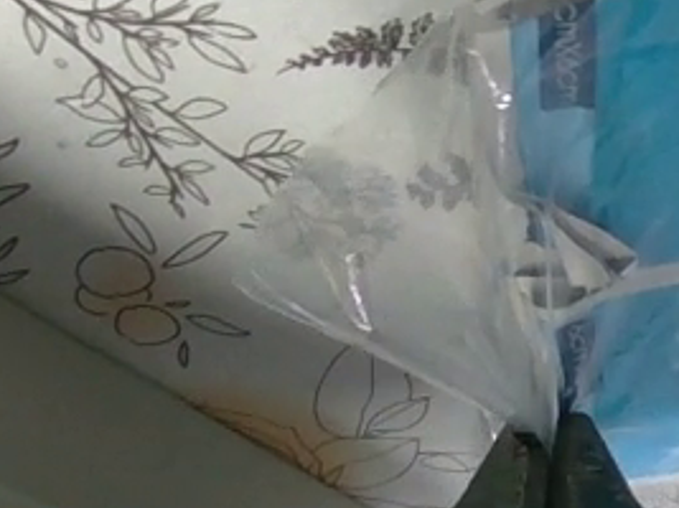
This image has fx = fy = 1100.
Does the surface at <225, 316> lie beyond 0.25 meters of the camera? no
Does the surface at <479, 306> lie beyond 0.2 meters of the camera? no
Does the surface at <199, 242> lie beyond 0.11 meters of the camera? yes
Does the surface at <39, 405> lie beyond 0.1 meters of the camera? yes
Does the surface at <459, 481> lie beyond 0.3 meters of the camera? no
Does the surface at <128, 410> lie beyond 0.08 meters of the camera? yes
